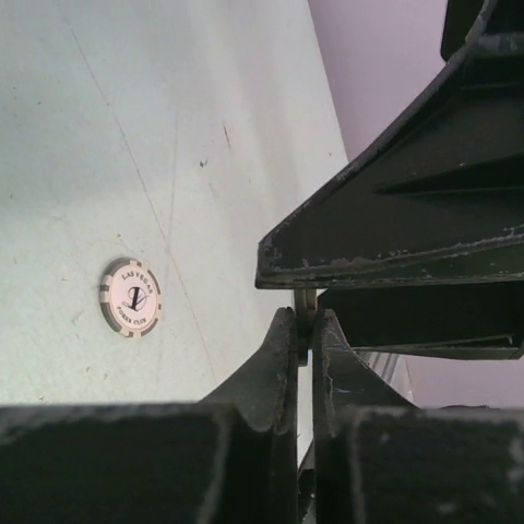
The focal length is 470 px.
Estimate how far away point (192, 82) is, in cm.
33.0
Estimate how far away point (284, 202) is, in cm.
44.2
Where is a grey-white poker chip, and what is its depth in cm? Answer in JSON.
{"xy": [131, 295], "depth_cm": 24.0}
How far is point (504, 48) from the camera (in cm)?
12.5
